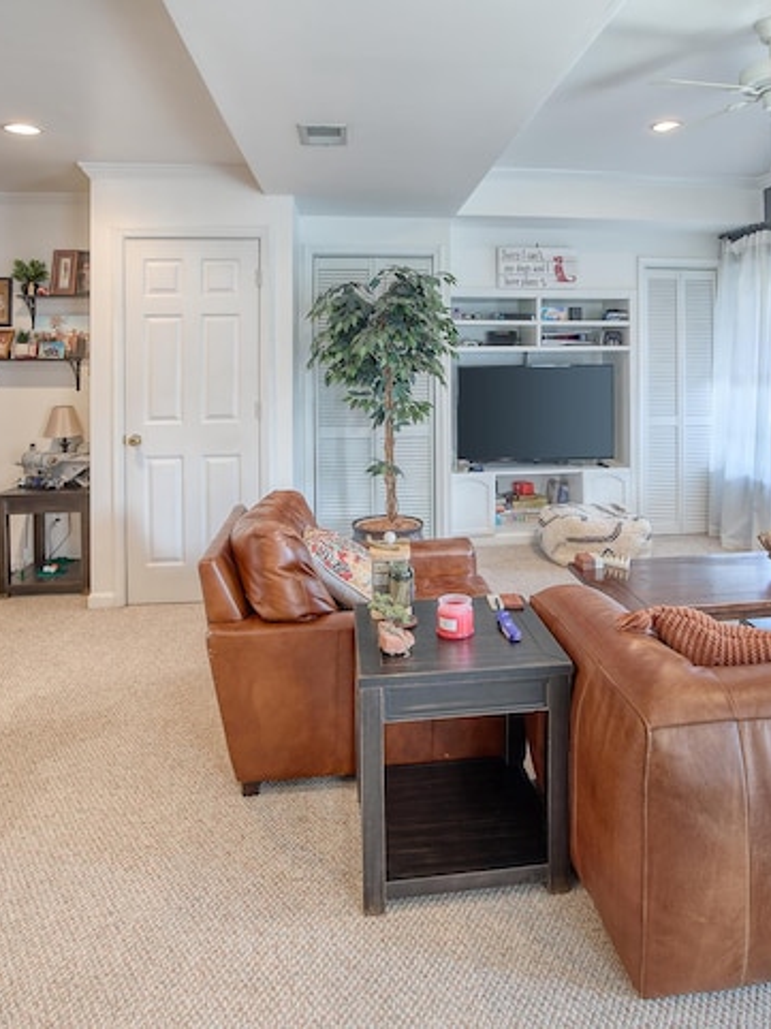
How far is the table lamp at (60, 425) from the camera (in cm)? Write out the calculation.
Edge pixels: (63, 404), (63, 453)
Physical size: about 29.4 cm
Apparent size = 453 - 404 = 49 px
Focal length: about 850 px
Depth = focal length * physical size / apparent size = 850 * 29.4 / 49 = 510.0 cm
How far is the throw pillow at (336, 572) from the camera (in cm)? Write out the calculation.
Edge pixels: (312, 527), (368, 603)
Physical size: about 30.4 cm
Apparent size = sqrt((368 - 312)^2 + (603 - 527)^2) = 94 px
Depth = focal length * physical size / apparent size = 850 * 30.4 / 94 = 274.9 cm
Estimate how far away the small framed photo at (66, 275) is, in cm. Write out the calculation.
Edge pixels: (65, 249), (63, 296)
Physical size: about 28.4 cm
Apparent size = sqrt((65 - 63)^2 + (296 - 249)^2) = 47 px
Depth = focal length * physical size / apparent size = 850 * 28.4 / 47 = 513.6 cm
